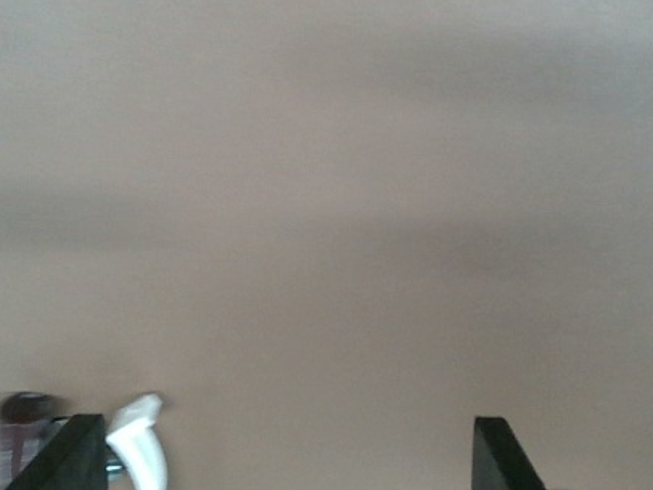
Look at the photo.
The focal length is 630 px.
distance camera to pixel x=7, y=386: 37 centimetres
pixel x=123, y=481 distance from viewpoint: 40 centimetres
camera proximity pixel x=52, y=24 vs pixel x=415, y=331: pixel x=52, y=24
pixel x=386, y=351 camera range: 38 centimetres
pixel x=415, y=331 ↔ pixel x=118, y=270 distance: 18 centimetres
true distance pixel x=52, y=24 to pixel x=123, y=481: 28 centimetres
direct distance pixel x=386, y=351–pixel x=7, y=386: 23 centimetres
